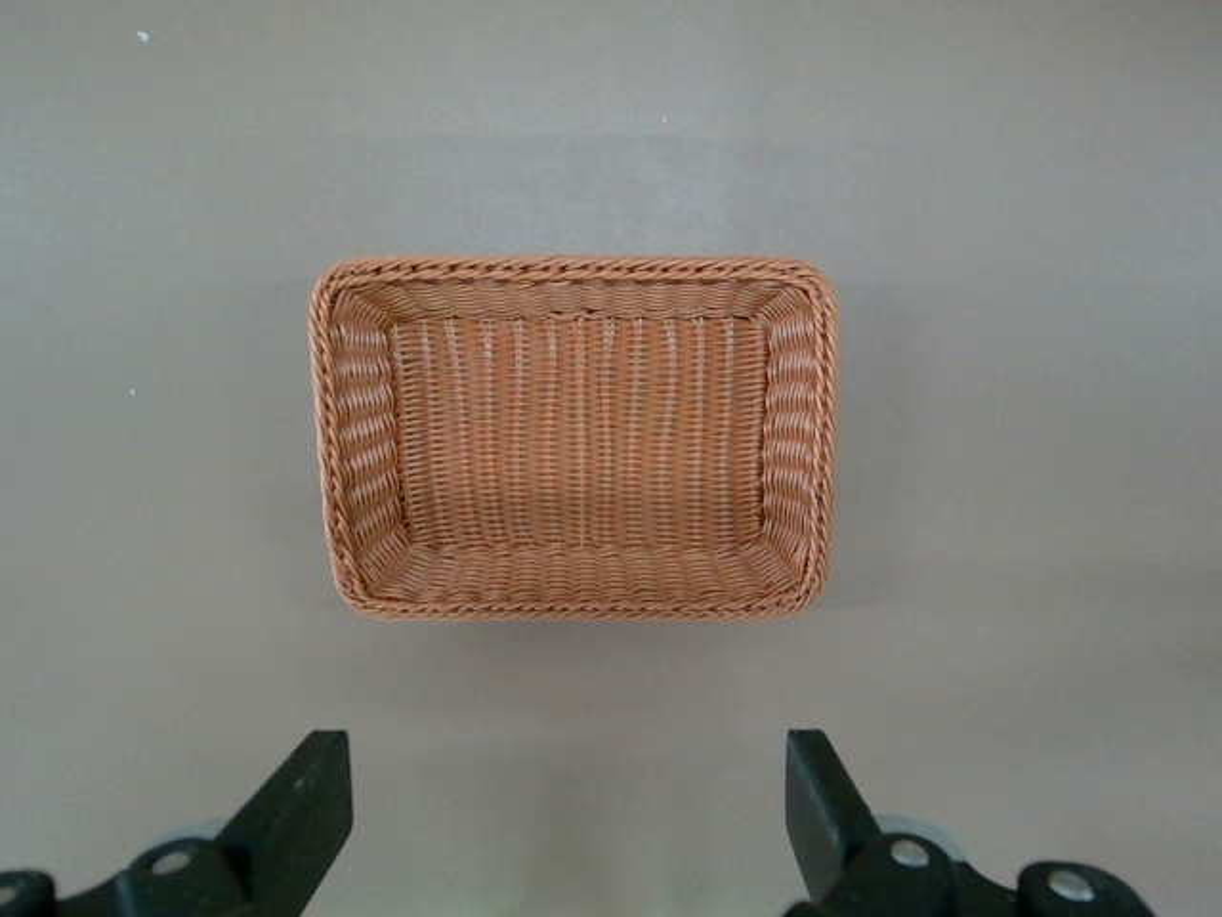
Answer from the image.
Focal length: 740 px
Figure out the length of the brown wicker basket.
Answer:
Based on the photo, the length of the brown wicker basket is estimated at 34.0 cm.
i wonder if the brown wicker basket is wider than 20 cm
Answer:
yes
